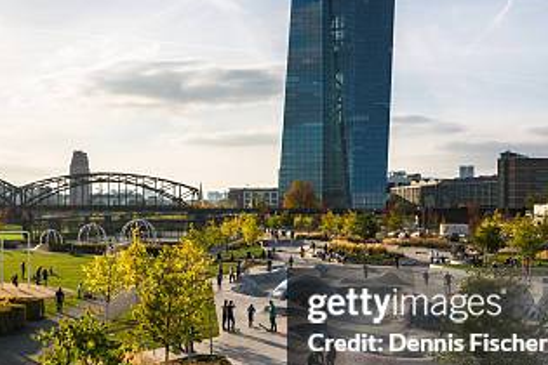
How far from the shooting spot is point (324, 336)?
23849mm

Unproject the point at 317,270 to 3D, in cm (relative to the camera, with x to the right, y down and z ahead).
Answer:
(334, 715, 4960)

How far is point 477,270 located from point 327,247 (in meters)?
53.1

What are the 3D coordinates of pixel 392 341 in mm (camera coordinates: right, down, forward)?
(4891, 6775, 26372)

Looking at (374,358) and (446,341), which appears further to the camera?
(374,358)

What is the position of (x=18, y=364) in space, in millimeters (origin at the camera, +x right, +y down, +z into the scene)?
(-10353, 7403, 23254)

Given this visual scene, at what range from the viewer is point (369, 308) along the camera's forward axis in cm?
3234

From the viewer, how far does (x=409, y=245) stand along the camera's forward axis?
77.1 meters

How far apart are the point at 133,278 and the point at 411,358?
11.8 meters

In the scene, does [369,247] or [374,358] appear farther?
[369,247]

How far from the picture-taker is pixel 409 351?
26153 mm

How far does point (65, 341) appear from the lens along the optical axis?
32.1 feet

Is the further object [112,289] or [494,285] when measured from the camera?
[112,289]

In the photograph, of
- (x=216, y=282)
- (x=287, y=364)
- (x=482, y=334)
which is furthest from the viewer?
(x=216, y=282)

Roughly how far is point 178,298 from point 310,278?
724 inches

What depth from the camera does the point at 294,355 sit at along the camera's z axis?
2500cm

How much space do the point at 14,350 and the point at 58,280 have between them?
22522mm

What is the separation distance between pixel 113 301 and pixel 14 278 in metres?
8.40

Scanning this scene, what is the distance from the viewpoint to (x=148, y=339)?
64.6 feet

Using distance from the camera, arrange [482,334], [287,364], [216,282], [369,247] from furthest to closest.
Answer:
[369,247] → [216,282] → [287,364] → [482,334]

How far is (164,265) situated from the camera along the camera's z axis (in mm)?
19715

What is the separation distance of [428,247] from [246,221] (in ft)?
72.0

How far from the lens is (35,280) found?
46123 millimetres
